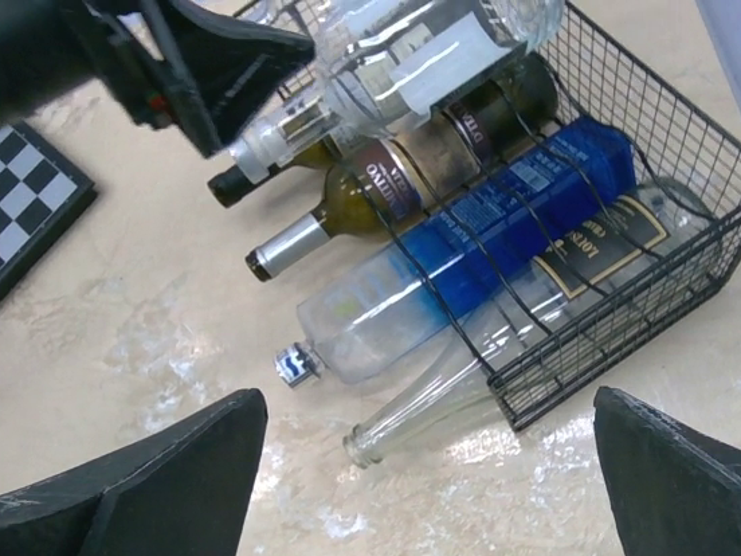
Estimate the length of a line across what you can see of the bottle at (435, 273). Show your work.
True size ~ 30.9 cm
Edge pixels: (282, 376), (629, 145)
Size in pixels = sqrt((629 - 282)**2 + (376 - 145)**2) = 417 px
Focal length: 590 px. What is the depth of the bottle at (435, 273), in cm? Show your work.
Depth = focal length * true size / size in pixels = 590 * 30.9 / 417 = 43.7 cm
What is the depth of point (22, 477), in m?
0.541
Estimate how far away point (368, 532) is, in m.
0.455
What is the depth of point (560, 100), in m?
0.528
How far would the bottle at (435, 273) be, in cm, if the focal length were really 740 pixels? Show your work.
Depth = focal length * true size / size in pixels = 740 * 30.9 / 417 = 54.8 cm
